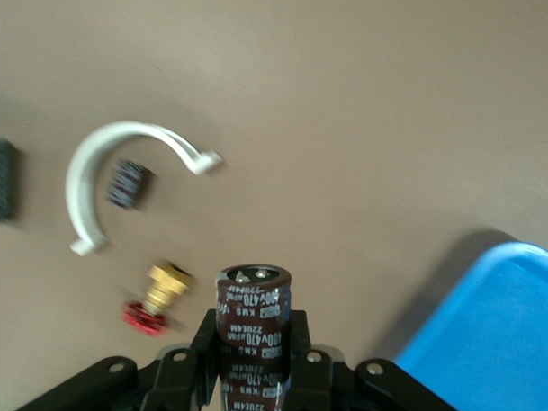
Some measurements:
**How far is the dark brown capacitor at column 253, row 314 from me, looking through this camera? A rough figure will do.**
The depth is 5 inches.

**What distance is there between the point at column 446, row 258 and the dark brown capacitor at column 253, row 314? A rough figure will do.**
Approximately 11 inches.

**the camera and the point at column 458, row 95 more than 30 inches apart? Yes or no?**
No

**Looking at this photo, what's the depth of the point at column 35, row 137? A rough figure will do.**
Around 16 inches.

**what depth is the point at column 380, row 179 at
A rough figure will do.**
It's 13 inches away.

